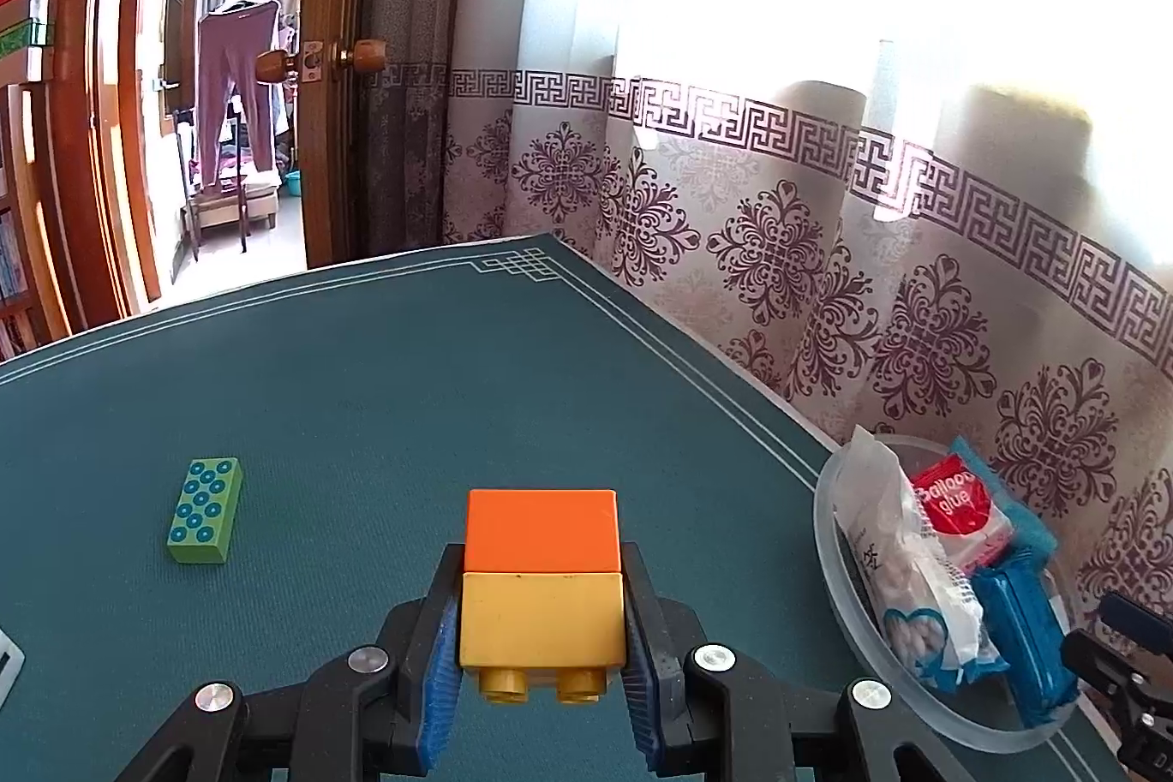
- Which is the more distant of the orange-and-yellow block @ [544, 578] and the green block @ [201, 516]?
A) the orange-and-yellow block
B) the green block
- B
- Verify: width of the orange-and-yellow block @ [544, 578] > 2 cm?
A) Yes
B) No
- A
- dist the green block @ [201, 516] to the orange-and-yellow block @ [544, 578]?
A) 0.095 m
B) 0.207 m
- B
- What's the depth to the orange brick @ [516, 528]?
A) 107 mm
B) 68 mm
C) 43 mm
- A
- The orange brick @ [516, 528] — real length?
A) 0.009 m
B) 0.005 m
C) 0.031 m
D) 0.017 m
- C
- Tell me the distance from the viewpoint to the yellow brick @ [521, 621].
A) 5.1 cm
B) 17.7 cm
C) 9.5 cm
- C
